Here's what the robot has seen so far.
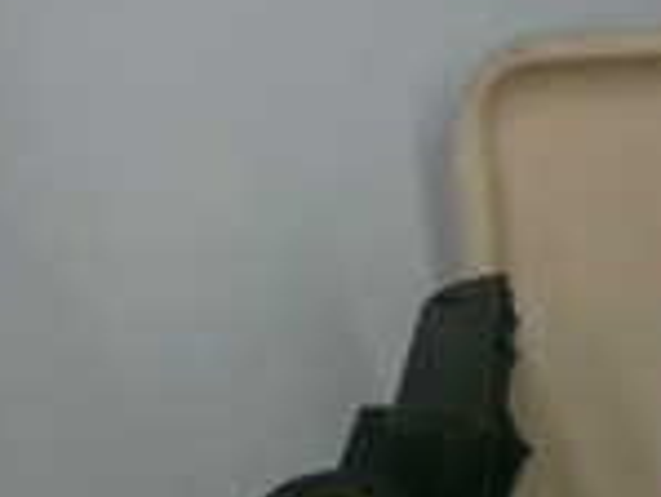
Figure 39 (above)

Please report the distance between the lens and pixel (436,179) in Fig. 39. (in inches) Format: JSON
{"estimate_in": 5.8}

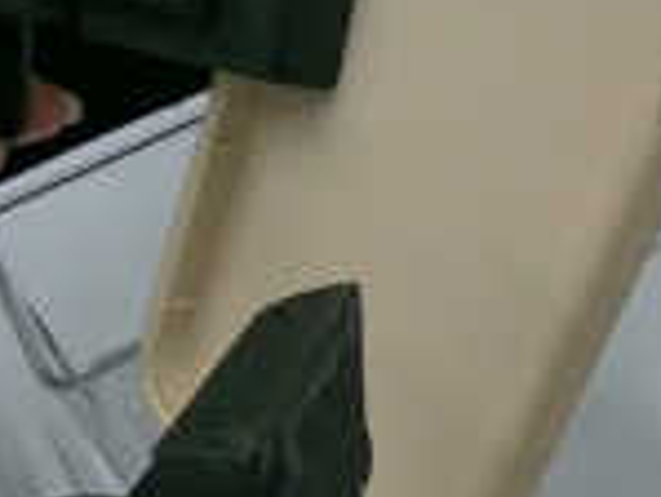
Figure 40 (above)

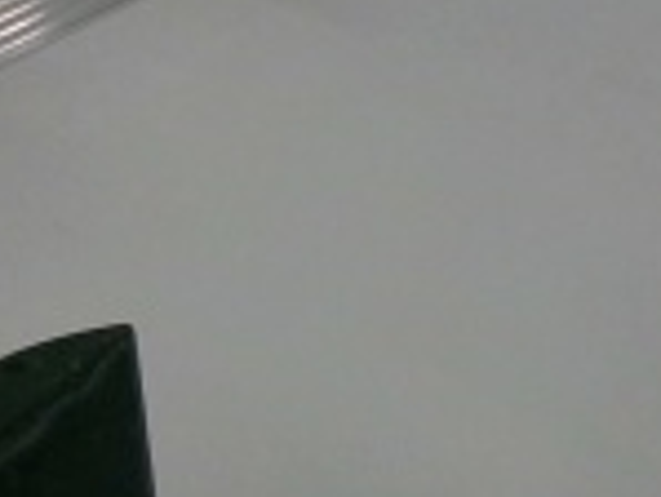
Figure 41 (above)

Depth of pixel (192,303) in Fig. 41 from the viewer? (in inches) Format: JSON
{"estimate_in": 11.2}

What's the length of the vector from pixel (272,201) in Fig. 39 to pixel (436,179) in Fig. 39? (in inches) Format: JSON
{"estimate_in": 1.0}

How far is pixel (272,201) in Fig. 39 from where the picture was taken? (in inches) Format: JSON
{"estimate_in": 5.8}

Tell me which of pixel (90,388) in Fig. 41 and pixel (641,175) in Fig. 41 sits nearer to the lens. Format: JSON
{"estimate": "pixel (90,388) in Fig. 41"}

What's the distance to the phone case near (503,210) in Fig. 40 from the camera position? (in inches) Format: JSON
{"estimate_in": 5.1}

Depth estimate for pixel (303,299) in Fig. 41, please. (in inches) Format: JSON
{"estimate_in": 11.0}

